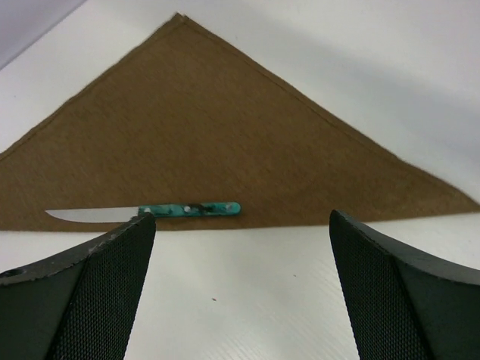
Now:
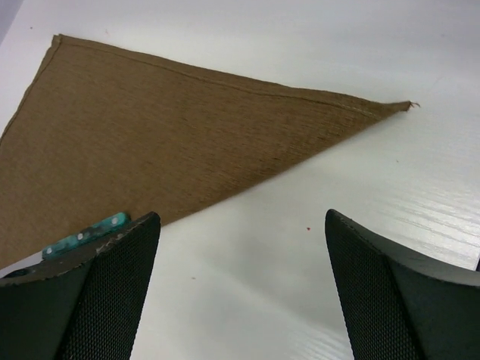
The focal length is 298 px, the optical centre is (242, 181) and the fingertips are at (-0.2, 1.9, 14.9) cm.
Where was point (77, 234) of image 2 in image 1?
[183, 206]
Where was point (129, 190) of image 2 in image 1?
[243, 185]
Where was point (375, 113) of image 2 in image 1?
[470, 206]
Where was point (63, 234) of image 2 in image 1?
[161, 200]
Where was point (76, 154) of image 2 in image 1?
[186, 133]
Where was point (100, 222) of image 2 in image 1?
[211, 204]
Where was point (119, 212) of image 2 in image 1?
[233, 201]
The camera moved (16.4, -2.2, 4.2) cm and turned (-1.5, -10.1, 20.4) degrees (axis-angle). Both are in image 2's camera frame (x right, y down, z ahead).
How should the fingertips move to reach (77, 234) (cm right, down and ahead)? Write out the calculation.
Same point in image 1: (183, 206)
Lens distortion: small
With the camera's turn undone = (183, 206) rotated by (1.5, 10.1, -20.4) degrees = (246, 207)
Disparity in x = 246 - 77 = 169 px
Pixels from centre = 246 - 242 = 4 px
Depth = (focal length · move right - pixels from centre · move ahead) / disparity = (298 · 16.4 - 4 · 4.2) / 169 = (4887.2 - 16.8) / 169 = 4870.4 / 169 = 28.8 cm
Right of the camera ≈ -16.2 cm
Down from the camera ≈ 5.3 cm
Offset = (right, down, depth) - fingertips = (-16.2, 5.3, 28.8) - (-0.2, 1.9, 14.9) = (-16.0, 3.4, 13.9) cm
Would the fingertips close on that exact spot? no
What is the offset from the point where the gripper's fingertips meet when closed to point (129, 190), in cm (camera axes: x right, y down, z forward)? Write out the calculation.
Same point in image 1: (243, 185)
Lens distortion: small
With the camera's turn undone = (243, 185) rotated by (1.5, 10.1, -20.4) degrees = (295, 167)
Disparity in x = 295 - 129 = 166 px
Pixels from centre = 295 - 242 = 53 px
Depth = (focal length · move right - pixels from centre · move ahead) / disparity = (298 · 16.4 - 53 · 4.2) / 166 = (4887.2 - 222.6) / 166 = 4664.6 / 166 = 28.1 cm
Right of the camera ≈ -10.8 cm
Down from the camera ≈ 0.9 cm
Offset = (right, down, depth) - fingertips = (-10.8, 0.9, 28.1) - (-0.2, 1.9, 14.9) = (-10.6, -1.0, 13.2) cm
Would the fingertips close on that exact spot? no
